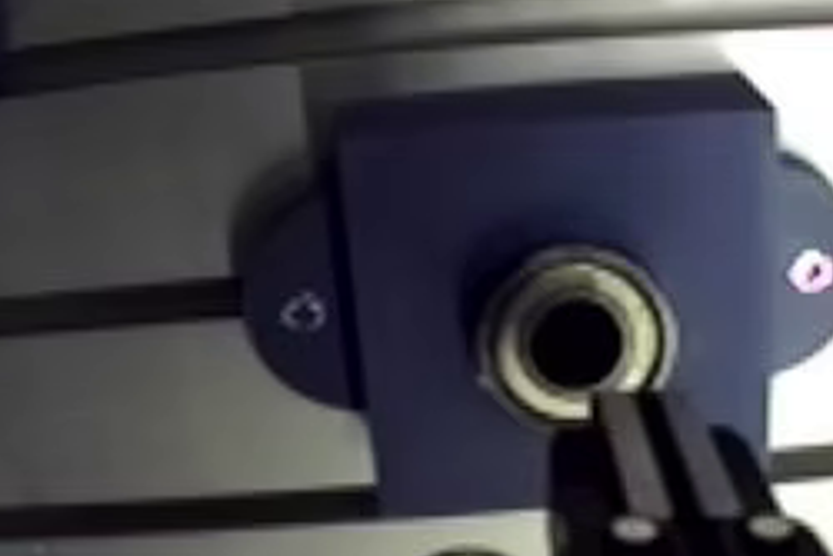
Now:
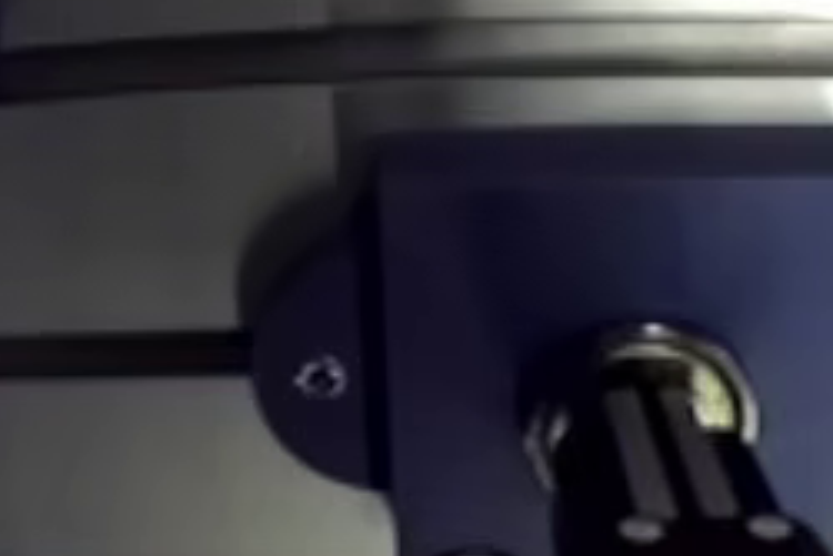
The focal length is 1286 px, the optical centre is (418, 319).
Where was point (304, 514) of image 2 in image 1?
[297, 438]
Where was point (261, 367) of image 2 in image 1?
[251, 310]
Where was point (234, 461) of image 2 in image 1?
[233, 393]
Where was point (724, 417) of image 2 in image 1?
[645, 326]
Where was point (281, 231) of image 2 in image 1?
[257, 191]
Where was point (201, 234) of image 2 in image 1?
[189, 198]
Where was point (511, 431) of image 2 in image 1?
[462, 347]
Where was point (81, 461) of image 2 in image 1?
[97, 403]
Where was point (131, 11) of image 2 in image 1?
[120, 11]
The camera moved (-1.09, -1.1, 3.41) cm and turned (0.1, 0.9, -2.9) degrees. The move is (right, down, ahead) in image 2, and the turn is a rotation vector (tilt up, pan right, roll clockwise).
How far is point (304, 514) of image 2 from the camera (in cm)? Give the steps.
Match in image 1: (297, 438)
Lens distortion: small
Without the rotation = (297, 438) rotated by (-0.1, -0.9, 2.9) degrees = (271, 434)
Shift in y = 434 - 514 = -80 px
Pixels from centre = 434 - 319 = 115 px
Depth = (focal length * move down - pixels from centre * move ahead) / shift = (1286 * (-1.1) - 115 * 3.41) / (-80) = (-1414.6 - 392.15) / (-80) = -1806.75 / (-80) = 22.6 cm
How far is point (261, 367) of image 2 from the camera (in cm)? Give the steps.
Match in image 1: (251, 310)
Lens distortion: small
Without the rotation = (251, 310) rotated by (-0.1, -0.9, 2.9) degrees = (231, 303)
Shift in y = 303 - 367 = -64 px
Pixels from centre = 303 - 319 = -16 px
Depth = (focal length * move down - pixels from centre * move ahead) / shift = (1286 * (-1.1) - (-16) * 3.41) / (-64) = (-1414.6 - (-54.56)) / (-64) = -1360.04 / (-64) = 21.3 cm
